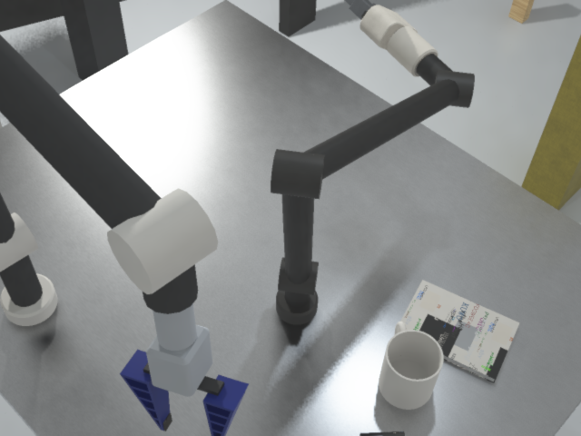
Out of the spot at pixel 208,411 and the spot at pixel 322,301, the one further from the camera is the spot at pixel 322,301.
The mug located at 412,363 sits 1.31 metres from the camera.
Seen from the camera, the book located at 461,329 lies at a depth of 1.35 metres.
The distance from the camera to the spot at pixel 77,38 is 2.68 metres.
